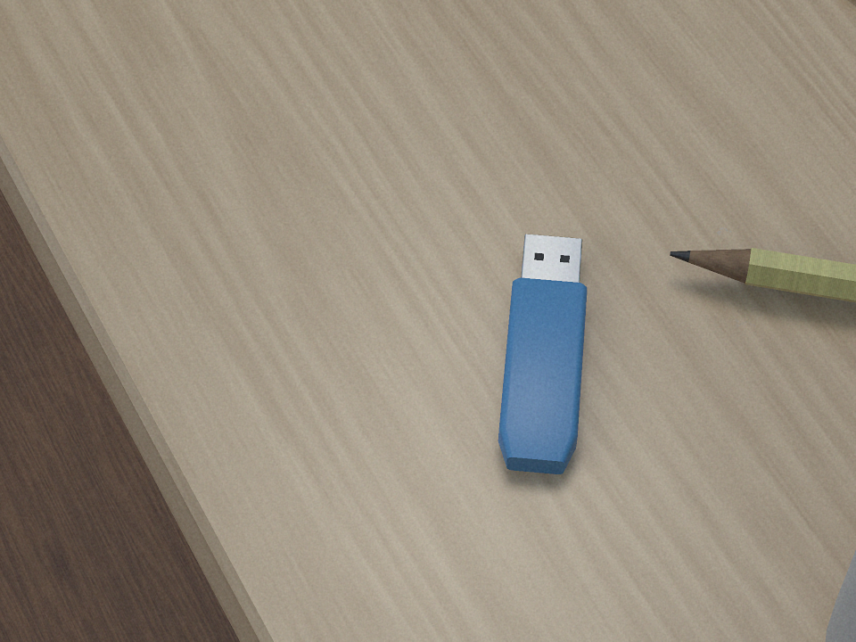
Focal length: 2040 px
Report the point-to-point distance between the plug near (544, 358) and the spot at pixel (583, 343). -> approx. 0.4 inches
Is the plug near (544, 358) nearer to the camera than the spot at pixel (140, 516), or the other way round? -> the plug near (544, 358)
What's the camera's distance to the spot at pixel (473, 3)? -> approx. 18.3 inches
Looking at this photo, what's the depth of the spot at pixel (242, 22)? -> approx. 18.2 inches
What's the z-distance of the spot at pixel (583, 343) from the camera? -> approx. 16.0 inches
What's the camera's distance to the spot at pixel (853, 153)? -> approx. 17.4 inches
